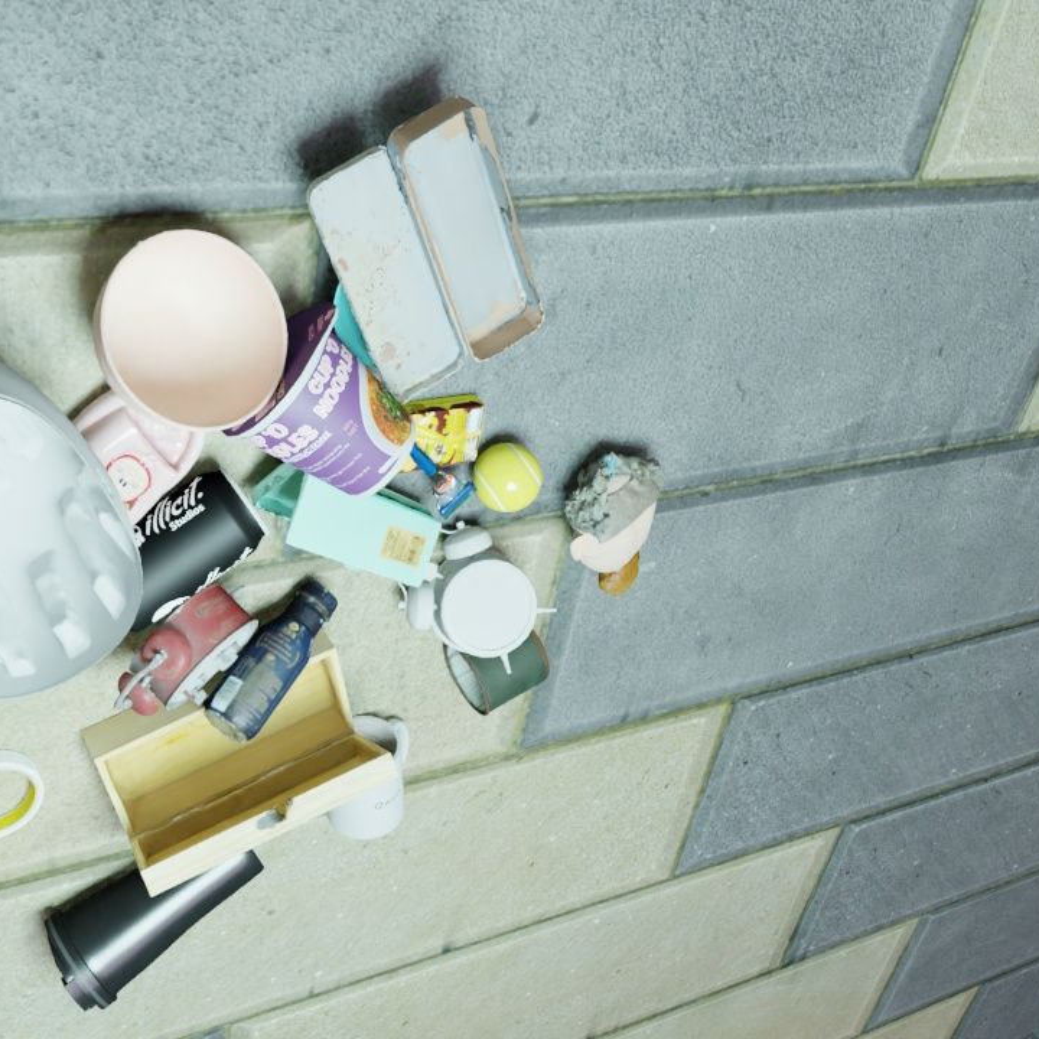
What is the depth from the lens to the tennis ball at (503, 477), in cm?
124.7
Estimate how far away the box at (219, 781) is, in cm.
125.7
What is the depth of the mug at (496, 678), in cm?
138.4
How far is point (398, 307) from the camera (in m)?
1.06
